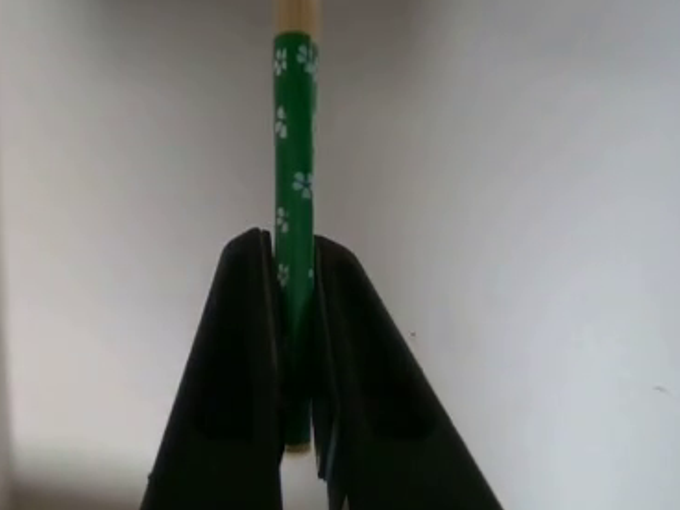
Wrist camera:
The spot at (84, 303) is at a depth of 20.3 centimetres.
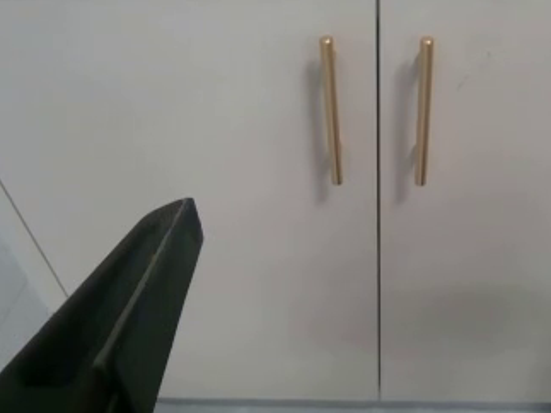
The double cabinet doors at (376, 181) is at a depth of 50.5 centimetres.
